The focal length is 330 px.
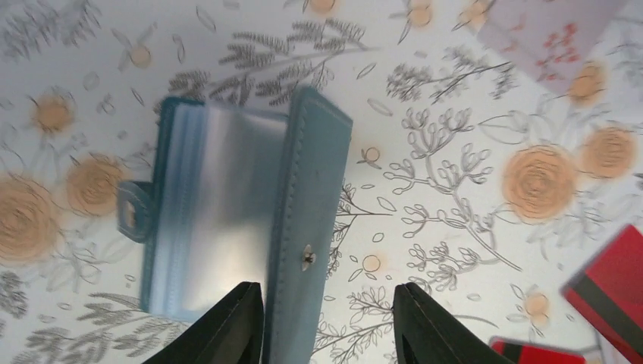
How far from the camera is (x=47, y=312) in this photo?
0.520 ft

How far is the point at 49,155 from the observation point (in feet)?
0.499

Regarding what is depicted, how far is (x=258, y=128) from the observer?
0.134 metres

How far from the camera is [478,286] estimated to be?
0.172 m

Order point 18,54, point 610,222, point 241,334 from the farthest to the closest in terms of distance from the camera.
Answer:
point 610,222 > point 18,54 > point 241,334

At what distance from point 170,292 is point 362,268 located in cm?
9.5

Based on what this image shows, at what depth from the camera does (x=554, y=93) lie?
16.5 centimetres

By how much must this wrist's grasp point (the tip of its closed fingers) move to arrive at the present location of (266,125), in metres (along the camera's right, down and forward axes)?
(-0.025, -0.057, 0.039)

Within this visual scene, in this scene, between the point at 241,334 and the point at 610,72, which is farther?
the point at 610,72

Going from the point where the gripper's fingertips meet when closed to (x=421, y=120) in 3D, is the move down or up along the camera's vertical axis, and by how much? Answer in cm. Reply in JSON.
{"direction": "up", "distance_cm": 6.5}

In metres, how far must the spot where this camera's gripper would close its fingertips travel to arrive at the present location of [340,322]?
0.083

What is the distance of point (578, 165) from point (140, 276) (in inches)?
9.00

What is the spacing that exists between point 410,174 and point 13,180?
0.189 m

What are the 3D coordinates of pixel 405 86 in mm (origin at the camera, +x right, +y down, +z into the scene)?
(40, -46, 160)

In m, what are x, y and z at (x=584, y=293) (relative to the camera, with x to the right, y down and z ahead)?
(0.141, 0.061, 0.174)

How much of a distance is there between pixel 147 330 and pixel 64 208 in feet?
0.235

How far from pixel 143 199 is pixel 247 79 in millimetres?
75

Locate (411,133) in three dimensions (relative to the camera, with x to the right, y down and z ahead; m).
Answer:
(0.044, -0.024, 0.162)

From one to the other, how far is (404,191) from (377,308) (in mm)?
62

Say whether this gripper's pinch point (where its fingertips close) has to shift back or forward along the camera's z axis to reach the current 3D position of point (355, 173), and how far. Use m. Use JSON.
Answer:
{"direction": "forward", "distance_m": 0.067}

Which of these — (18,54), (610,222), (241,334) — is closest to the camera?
(241,334)

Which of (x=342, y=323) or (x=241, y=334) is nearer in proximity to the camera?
(x=241, y=334)

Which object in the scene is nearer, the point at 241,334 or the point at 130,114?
the point at 241,334

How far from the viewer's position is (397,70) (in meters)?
0.159

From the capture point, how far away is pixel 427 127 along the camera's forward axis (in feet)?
0.533

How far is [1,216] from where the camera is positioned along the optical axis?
15.3 cm

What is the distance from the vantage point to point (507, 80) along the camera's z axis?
163 mm
